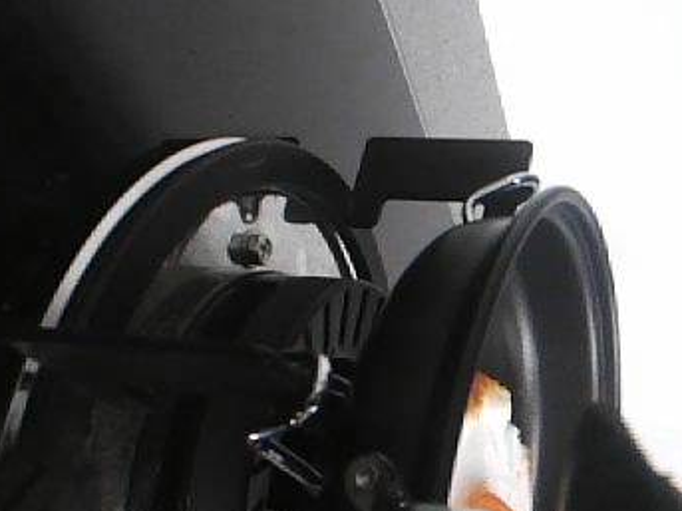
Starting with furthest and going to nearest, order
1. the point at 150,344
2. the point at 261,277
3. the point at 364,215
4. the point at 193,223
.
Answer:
1. the point at 364,215
2. the point at 261,277
3. the point at 193,223
4. the point at 150,344

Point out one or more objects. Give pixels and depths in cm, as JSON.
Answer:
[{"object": "pan", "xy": [416, 337], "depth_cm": 17.4}, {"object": "fried egg", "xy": [492, 452], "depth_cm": 23.3}]

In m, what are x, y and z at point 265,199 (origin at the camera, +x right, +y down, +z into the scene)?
(-0.019, -0.014, 0.250)

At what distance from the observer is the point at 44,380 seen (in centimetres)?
18.1

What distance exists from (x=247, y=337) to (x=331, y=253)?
7.5 centimetres

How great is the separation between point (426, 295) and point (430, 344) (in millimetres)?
12

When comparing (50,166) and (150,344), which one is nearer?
(150,344)

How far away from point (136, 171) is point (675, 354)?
0.506 m

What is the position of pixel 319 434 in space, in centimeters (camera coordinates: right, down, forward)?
(-0.4, 3.2, 17.4)

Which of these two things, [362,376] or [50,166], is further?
[50,166]

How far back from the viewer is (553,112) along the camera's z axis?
496 millimetres

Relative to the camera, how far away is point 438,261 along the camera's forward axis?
18.7cm

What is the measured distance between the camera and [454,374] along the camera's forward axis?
16.7cm

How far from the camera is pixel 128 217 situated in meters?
0.202

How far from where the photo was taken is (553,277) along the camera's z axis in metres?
0.260

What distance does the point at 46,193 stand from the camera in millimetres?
197

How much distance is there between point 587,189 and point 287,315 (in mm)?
351

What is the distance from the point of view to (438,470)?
15.9 cm
